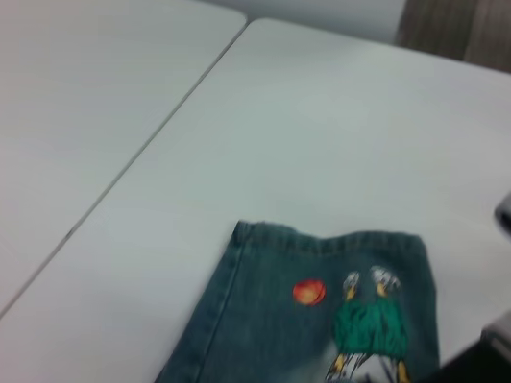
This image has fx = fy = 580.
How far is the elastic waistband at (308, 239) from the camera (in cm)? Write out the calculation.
Real size ≈ 16.7 cm
Edges: (234, 234), (424, 248)
Apparent size = √((424 - 234)² + (248 - 234)²) = 191 px
Depth = focal length × real size / apparent size = 580 × 16.7 / 191 = 50.7 cm
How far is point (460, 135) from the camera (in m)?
0.649
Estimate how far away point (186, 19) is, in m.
0.828
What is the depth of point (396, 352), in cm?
44.0
